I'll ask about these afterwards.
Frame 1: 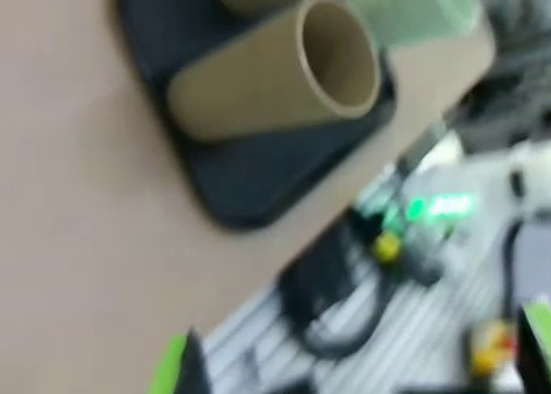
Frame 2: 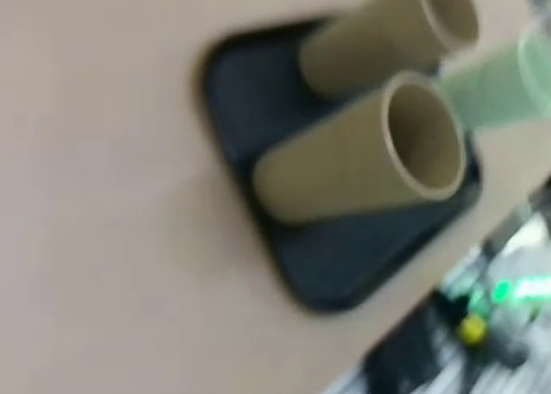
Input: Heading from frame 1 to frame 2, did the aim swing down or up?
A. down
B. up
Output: B
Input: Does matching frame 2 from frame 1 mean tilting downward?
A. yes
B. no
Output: B
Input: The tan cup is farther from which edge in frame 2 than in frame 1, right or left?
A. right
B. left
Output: B
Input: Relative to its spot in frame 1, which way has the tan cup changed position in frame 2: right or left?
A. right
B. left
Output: A
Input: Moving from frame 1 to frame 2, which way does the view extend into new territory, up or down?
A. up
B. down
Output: A
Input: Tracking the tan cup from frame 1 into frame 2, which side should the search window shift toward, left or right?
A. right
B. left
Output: A
